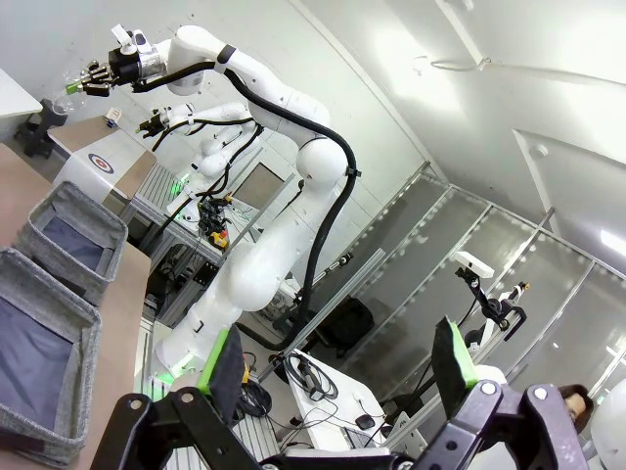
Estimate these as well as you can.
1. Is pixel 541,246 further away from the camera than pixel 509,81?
Yes.
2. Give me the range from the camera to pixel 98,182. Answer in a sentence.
The camera is 4.9ft from pixel 98,182.
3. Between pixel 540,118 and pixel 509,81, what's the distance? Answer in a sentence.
It comes to 1.0ft.
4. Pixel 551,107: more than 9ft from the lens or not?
No.
